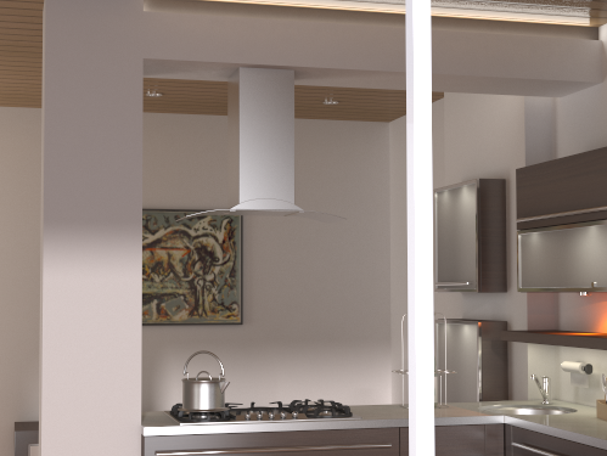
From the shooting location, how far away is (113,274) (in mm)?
4432

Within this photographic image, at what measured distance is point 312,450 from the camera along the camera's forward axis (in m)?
4.53

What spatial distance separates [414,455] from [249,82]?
3701 millimetres

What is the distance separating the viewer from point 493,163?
5869 millimetres

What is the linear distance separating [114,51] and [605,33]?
2.28 meters

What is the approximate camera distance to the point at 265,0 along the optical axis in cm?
463

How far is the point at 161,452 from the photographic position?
4330 mm

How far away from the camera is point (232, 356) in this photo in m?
7.52

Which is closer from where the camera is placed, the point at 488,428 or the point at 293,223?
the point at 488,428

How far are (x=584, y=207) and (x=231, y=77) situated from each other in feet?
5.41

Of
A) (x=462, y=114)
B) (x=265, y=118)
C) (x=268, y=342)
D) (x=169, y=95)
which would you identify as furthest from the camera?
(x=268, y=342)

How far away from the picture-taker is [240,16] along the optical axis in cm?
467

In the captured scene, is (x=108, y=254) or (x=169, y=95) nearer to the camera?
(x=108, y=254)

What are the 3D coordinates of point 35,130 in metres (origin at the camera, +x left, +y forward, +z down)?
(1.80, 7.26, -0.66)

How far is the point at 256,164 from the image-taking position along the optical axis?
15.4 feet

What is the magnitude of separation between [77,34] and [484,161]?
8.19 ft

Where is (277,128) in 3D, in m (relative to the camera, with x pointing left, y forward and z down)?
(0.11, 4.73, -0.44)

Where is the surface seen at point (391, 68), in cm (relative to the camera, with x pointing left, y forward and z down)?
(-39, 481, -71)

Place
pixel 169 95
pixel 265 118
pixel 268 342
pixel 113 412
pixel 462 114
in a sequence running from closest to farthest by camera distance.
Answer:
pixel 113 412, pixel 265 118, pixel 462 114, pixel 169 95, pixel 268 342

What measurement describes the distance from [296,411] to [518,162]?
188cm

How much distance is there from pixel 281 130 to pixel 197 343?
3053mm

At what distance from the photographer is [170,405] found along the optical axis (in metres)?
7.38

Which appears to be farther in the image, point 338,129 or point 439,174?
point 338,129
